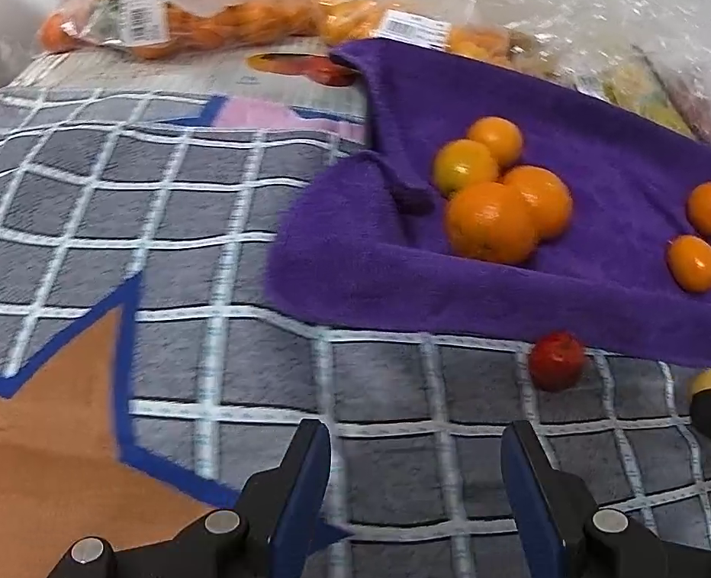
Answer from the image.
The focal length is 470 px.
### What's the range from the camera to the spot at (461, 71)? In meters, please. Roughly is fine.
0.30 m

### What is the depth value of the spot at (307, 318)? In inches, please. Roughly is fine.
7 in

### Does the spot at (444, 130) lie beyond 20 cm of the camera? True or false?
true

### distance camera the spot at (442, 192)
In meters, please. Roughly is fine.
0.23 m

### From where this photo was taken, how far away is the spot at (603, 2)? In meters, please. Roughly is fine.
0.32 m

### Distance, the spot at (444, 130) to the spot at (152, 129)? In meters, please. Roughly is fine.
0.18 m

